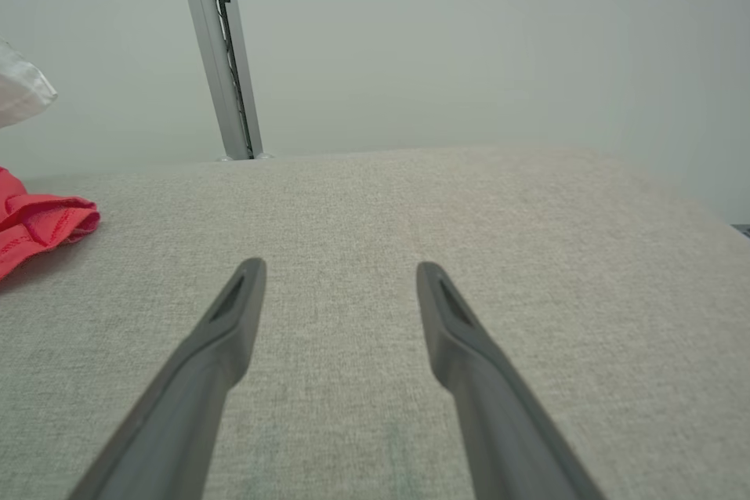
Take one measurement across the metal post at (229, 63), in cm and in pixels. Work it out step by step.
Actual size: about 6.5 cm
Opposite edges: (204, 68), (247, 60)
Size in pixels = sqrt((247 - 204)^2 + (68 - 60)^2) = 44 px
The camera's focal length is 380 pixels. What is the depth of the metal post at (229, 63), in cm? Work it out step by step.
Distance = focal length * actual size / size in pixels = 380 * 6.5 / 44 = 56.1 cm
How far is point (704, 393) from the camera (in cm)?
15.2
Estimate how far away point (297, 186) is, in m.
0.30
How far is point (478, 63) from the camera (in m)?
0.56
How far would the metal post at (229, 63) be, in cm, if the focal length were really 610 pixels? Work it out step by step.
Distance = focal length * actual size / size in pixels = 610 * 6.5 / 44 = 90.1 cm
